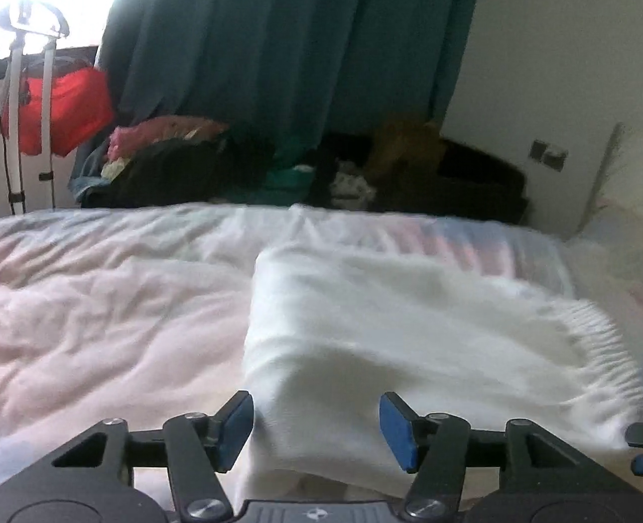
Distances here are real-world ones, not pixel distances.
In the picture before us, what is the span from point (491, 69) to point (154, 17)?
1.409m

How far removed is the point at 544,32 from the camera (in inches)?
44.70

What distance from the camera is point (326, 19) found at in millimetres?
1349

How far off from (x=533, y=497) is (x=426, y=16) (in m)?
1.967

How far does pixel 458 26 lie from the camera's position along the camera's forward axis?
1.540 m

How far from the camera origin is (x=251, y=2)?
1206 mm

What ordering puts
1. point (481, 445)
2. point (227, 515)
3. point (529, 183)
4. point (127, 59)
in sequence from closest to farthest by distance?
point (227, 515)
point (481, 445)
point (127, 59)
point (529, 183)

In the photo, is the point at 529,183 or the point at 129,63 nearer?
the point at 129,63

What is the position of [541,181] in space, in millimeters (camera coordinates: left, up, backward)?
(-839, 334, -1249)

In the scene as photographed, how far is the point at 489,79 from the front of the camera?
1.449 metres

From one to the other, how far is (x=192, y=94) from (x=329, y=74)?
0.564 m

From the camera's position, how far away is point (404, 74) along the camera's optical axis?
5.185 feet

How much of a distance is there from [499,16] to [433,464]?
192.2 cm

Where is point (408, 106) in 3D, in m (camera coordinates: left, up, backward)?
(-0.410, 0.746, -1.654)

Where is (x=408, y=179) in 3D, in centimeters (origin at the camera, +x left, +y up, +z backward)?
(-32.5, 31.4, -136.4)

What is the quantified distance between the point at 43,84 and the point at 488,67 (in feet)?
5.652

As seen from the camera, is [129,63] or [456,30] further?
[456,30]

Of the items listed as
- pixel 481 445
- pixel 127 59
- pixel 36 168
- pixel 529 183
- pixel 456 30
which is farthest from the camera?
pixel 456 30

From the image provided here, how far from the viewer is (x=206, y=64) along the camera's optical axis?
4.070 feet

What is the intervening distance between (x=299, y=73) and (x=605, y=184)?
120.2cm

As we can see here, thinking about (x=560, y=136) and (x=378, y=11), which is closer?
(x=560, y=136)

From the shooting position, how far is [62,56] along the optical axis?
848mm

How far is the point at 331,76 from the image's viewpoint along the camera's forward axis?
57.22 inches
